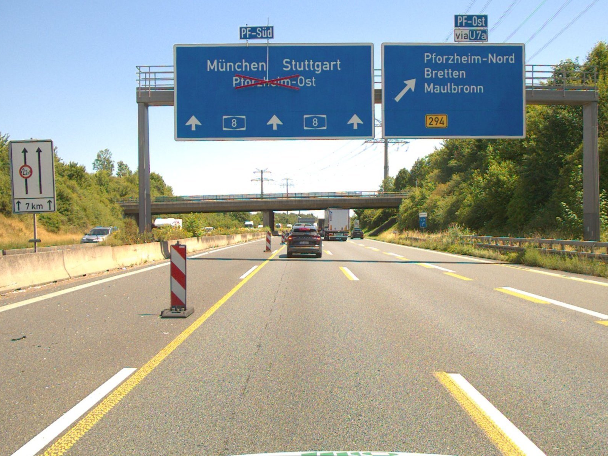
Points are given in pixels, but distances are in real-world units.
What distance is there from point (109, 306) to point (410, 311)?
18.8 ft

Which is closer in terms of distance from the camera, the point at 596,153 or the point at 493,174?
the point at 596,153

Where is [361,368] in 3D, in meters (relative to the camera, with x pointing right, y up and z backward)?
(0.64, -1.48, -6.80)

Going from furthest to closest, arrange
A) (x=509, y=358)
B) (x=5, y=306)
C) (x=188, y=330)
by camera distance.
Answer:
(x=5, y=306)
(x=188, y=330)
(x=509, y=358)

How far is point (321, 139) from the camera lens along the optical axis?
93.8 feet

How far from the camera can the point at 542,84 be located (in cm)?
2992

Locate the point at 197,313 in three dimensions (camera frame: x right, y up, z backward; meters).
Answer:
(-1.90, -1.45, -11.04)

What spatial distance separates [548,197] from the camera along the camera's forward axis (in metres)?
43.1

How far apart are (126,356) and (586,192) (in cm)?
2754

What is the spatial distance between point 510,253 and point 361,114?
1046cm

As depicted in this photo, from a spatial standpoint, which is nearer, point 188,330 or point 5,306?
point 188,330

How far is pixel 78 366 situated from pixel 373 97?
77.5 feet

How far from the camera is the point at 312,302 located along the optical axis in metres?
12.8

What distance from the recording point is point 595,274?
22134mm

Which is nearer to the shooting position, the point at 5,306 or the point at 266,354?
the point at 266,354

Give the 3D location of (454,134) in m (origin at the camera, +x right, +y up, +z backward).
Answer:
(7.03, 4.18, -28.53)

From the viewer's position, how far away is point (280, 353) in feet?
24.6

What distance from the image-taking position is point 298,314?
1087 cm

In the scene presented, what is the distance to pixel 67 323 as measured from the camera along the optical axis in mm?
9829

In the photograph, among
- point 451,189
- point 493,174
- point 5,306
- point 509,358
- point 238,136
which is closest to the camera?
point 509,358

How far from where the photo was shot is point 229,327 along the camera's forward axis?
375 inches

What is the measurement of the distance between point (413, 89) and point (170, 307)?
2044 cm

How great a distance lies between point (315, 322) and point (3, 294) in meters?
7.73
